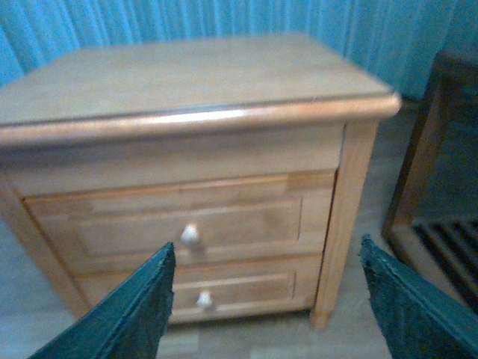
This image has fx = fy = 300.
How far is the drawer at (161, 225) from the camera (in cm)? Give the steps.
Physical span ≈ 38.2 cm
Endpoints: (46, 236), (328, 211)
Span in the image = √((328 − 46)² + (236 − 211)²) = 283 px
Distance from the camera = focal length × physical span ÷ span in the image = 300 × 38.2 ÷ 283 = 40.5 cm
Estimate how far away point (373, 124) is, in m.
0.335
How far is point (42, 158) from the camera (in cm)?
32.4
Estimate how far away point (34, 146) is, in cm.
30.4
